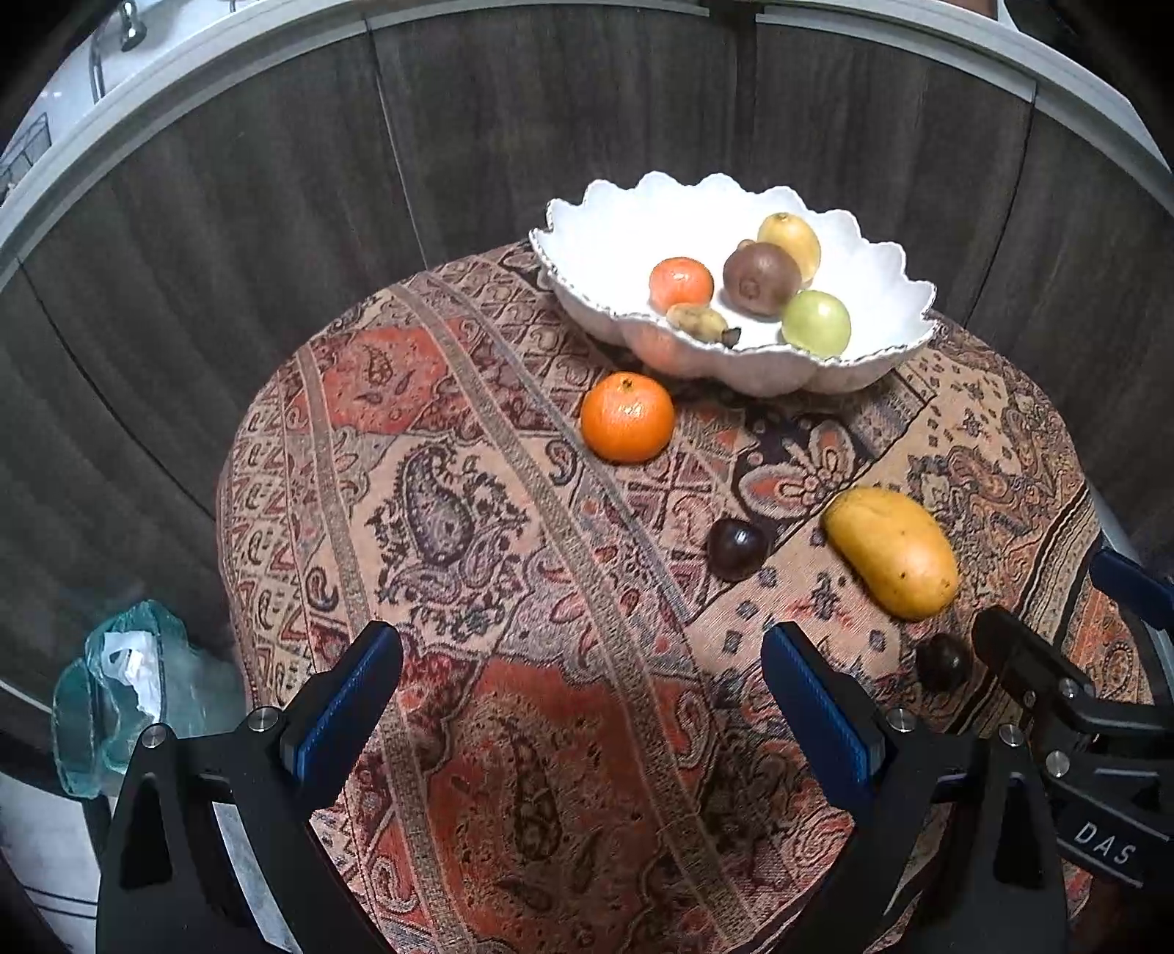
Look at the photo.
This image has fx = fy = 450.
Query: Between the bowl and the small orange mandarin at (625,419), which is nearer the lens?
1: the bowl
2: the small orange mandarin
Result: 2
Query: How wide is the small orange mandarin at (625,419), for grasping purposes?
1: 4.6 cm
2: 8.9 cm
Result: 1
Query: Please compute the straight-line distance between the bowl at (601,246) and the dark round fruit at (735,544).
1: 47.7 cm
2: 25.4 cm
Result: 2
